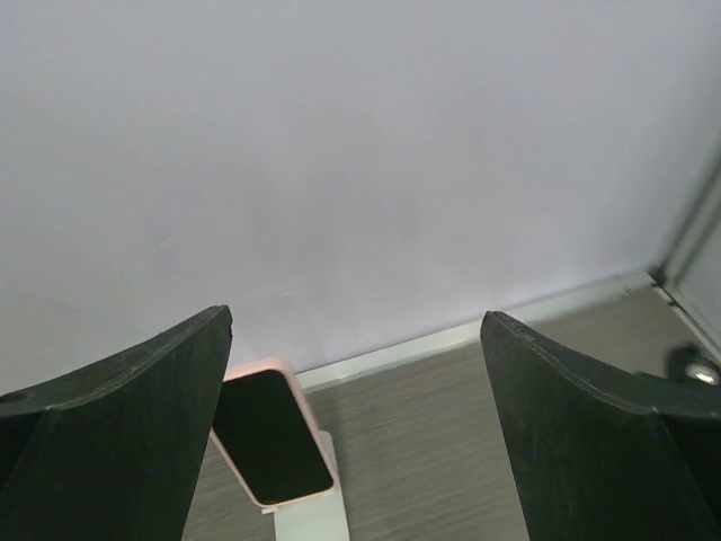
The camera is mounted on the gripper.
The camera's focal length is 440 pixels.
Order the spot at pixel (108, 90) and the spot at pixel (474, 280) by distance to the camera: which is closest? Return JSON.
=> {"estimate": "spot at pixel (108, 90)"}
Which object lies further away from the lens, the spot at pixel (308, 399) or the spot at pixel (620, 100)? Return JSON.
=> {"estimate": "spot at pixel (308, 399)"}
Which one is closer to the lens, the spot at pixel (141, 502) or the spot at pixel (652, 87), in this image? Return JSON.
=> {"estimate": "spot at pixel (141, 502)"}
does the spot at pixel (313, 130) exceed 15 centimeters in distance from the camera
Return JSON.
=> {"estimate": true}
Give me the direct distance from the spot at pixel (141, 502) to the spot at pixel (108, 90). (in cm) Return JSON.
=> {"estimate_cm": 25.1}
